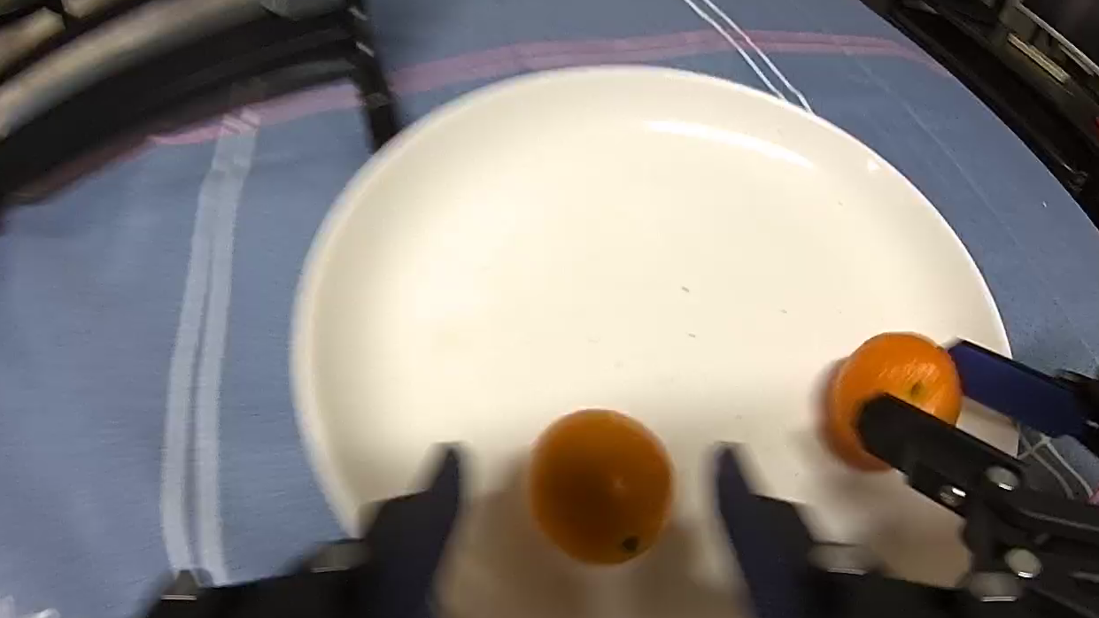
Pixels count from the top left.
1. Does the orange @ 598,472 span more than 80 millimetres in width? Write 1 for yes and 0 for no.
0
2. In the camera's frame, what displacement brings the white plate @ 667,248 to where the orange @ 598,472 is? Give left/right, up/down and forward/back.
28 millimetres to the left, 63 millimetres down and 83 millimetres back
